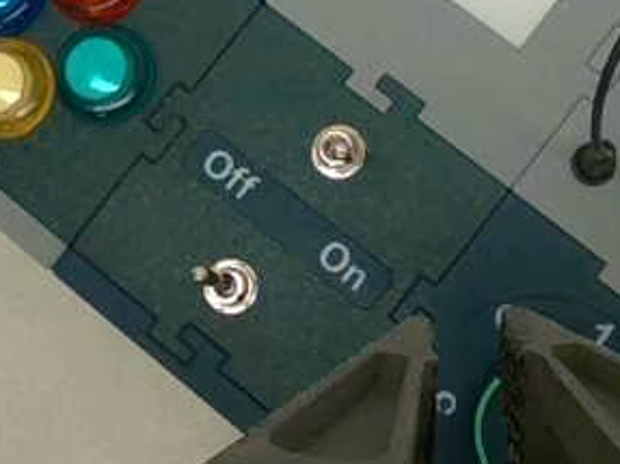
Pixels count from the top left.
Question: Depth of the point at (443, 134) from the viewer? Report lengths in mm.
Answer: Looks like 289 mm.

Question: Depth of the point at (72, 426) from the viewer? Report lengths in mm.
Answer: Looks like 398 mm.

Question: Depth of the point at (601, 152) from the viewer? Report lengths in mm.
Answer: Looks like 261 mm.

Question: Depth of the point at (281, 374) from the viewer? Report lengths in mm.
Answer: Looks like 294 mm.

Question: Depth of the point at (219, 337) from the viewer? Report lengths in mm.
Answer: Looks like 299 mm.

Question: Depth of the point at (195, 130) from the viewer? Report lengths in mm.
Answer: Looks like 303 mm.

